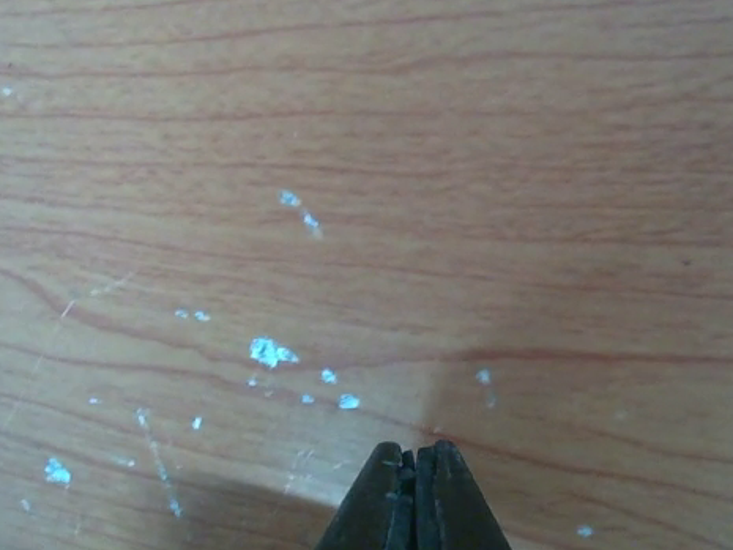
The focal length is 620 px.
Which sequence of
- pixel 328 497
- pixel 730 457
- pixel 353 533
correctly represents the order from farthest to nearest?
pixel 328 497 > pixel 730 457 > pixel 353 533

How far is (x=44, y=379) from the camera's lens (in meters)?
0.13

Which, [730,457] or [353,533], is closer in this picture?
[353,533]

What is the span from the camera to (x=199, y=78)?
11.1 cm

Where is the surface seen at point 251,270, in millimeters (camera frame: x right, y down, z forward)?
(-20, -1, 111)

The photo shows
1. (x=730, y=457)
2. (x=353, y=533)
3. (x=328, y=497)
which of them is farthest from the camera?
(x=328, y=497)

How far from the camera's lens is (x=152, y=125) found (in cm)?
11.5

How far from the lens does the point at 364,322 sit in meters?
0.10

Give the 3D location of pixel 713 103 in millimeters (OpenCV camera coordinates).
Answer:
(50, -25, 84)

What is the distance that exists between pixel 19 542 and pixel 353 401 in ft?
0.28

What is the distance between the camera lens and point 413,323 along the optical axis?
102mm

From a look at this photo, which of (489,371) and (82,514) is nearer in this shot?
(489,371)

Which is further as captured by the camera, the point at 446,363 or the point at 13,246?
the point at 13,246

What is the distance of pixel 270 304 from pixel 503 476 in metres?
0.05

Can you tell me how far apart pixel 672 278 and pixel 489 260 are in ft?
0.09

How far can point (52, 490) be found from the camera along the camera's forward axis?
131 mm

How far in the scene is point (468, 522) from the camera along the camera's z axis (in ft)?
0.22

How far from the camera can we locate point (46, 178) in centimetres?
12.5

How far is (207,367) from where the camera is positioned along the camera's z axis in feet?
0.38

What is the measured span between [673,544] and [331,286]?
0.07 m

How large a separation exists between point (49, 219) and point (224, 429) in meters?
0.05

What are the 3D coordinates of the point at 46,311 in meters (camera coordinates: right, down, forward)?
(-0.064, 0.007, 0.128)
